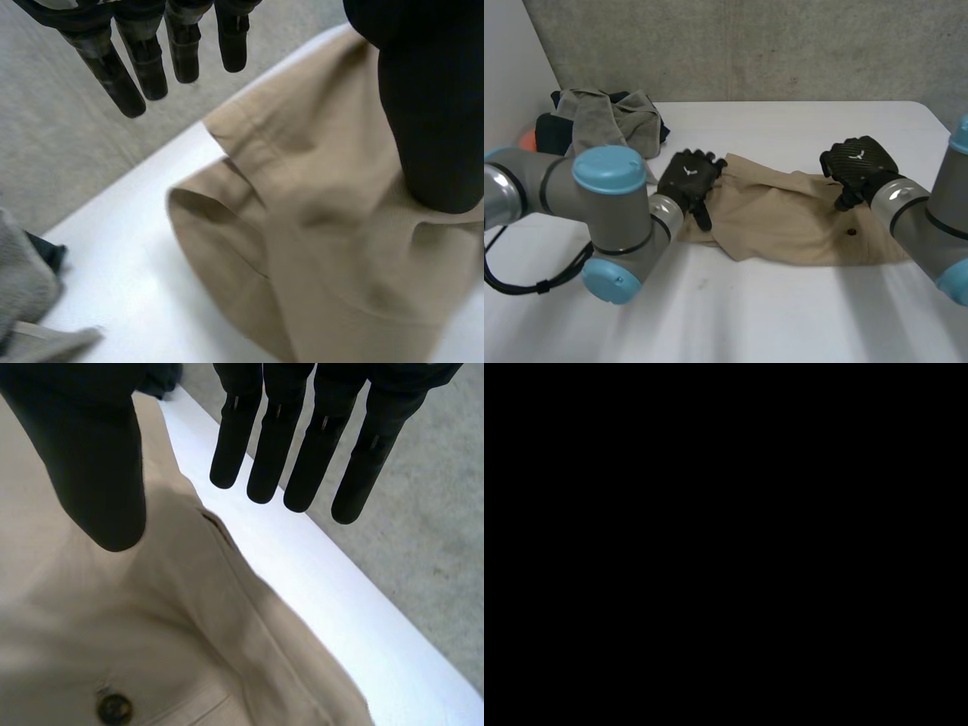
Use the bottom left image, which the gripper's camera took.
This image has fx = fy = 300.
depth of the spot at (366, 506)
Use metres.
About 0.602 metres.
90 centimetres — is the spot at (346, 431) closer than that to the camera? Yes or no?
Yes.
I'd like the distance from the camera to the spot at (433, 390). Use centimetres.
About 51.4 centimetres.
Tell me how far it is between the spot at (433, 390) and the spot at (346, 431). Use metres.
About 0.153 metres.
